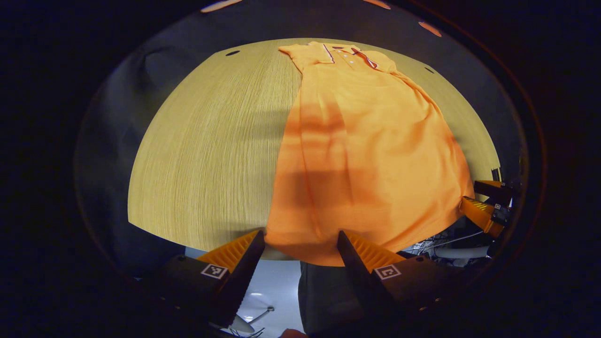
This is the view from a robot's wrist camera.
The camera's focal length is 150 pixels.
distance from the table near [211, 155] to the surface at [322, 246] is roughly 19 cm
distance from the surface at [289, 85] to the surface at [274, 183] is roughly 20 cm
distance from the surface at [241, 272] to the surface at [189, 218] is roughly 13 cm
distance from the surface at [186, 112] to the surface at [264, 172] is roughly 23 cm
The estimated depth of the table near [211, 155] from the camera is 18 cm.
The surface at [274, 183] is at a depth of 16 cm.
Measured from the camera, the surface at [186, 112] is 21 cm away.
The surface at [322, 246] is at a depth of 14 cm.
